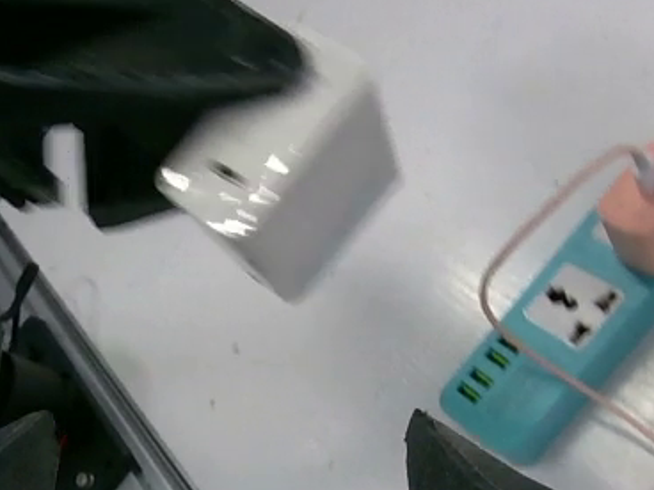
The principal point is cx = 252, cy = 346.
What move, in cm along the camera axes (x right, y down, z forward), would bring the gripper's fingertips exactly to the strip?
(15.0, -2.1, 17.8)
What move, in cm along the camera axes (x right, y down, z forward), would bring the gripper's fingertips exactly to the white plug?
(1.3, -6.1, 1.5)
